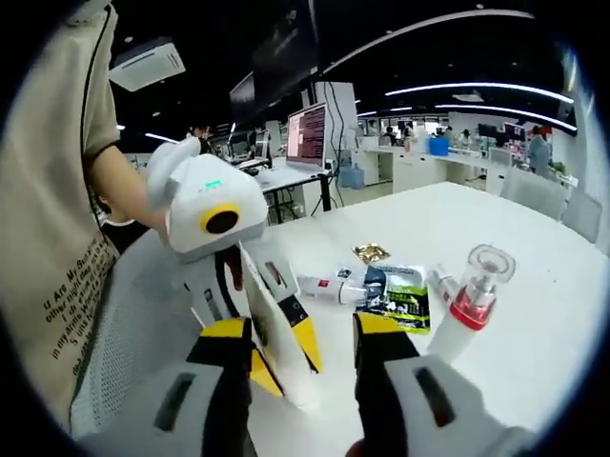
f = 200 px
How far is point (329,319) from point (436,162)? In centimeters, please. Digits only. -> 260.7
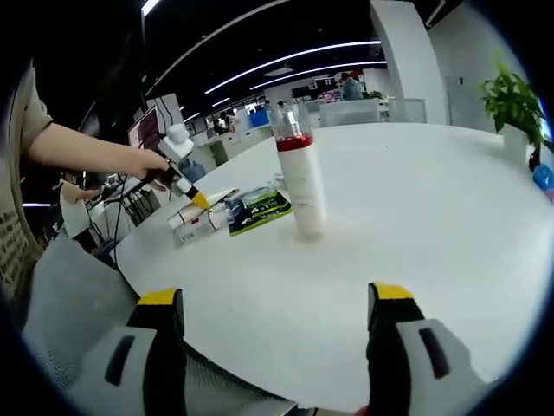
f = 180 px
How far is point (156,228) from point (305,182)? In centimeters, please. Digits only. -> 42.7
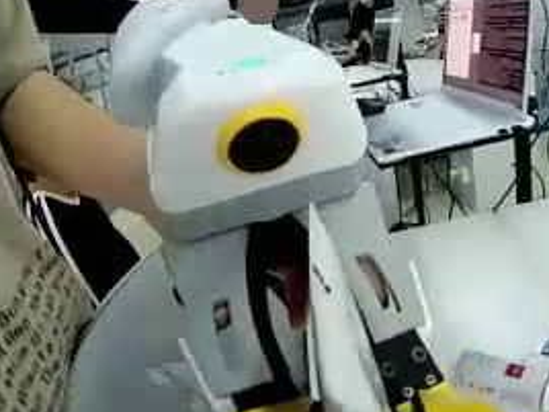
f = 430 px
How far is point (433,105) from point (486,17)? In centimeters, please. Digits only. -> 20.9
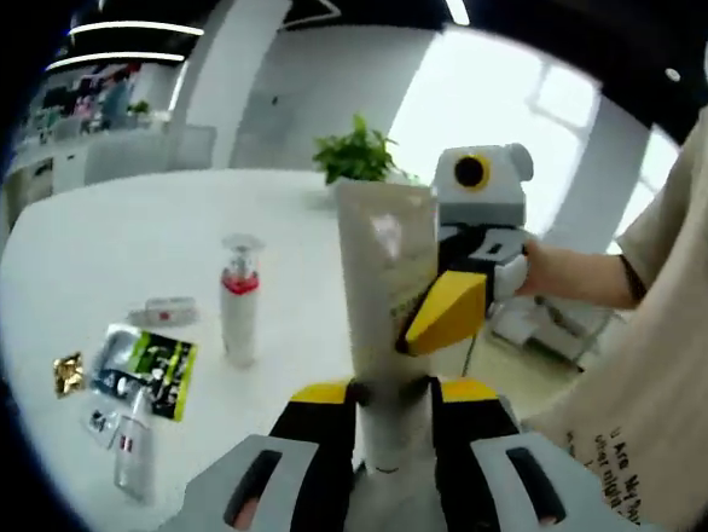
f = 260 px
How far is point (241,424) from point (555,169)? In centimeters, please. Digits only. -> 246.4
